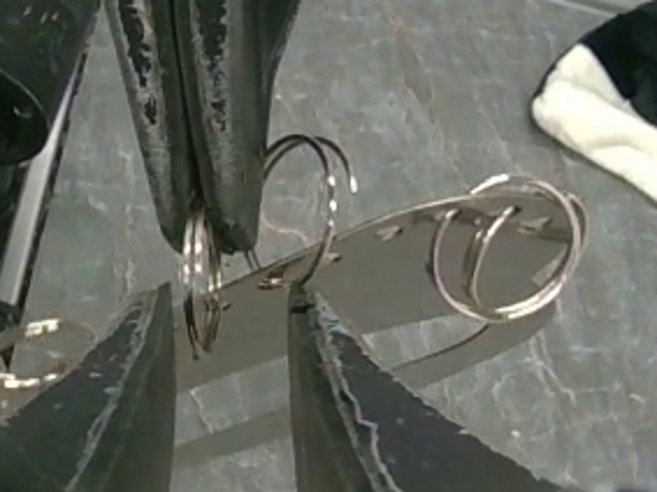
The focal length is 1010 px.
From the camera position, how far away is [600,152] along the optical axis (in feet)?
1.87

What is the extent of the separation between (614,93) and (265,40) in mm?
472

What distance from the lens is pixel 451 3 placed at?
606 mm

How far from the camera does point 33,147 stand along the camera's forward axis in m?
0.35

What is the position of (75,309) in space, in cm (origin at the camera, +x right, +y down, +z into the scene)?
(-11.2, 2.8, 43.5)

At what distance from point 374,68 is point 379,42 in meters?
0.02

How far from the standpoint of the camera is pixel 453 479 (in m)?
0.08

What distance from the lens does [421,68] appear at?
0.57 metres

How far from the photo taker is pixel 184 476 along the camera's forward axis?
1.361ft

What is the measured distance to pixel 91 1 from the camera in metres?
0.36

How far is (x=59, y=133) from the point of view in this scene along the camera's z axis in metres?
0.47

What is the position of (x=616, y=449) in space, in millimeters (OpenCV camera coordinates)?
(133, 94, 488)

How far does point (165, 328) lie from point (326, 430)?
35 mm

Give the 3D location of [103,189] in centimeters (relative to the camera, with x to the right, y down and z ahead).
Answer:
(-10.7, -2.7, 46.8)

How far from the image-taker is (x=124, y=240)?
459 mm

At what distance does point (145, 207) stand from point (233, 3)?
34.8cm
